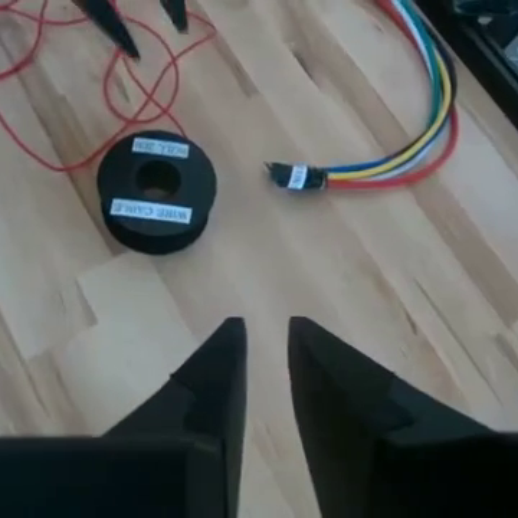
which direction does the small black spool @ (154,180) have to move sideways to be centered in the pic? -> right
Looking at this image, is the small black spool @ (154,180) narrow enough for a gripper whose fingers open to 5 inches? (yes/no) -> yes
the spot where the small black spool @ (154,180) is: what camera-relative move (left/right, up/down, forward/back) gets the white label @ (125,207) there? (in inches) -> right 0.5 inches; up 0.7 inches; forward 0.8 inches
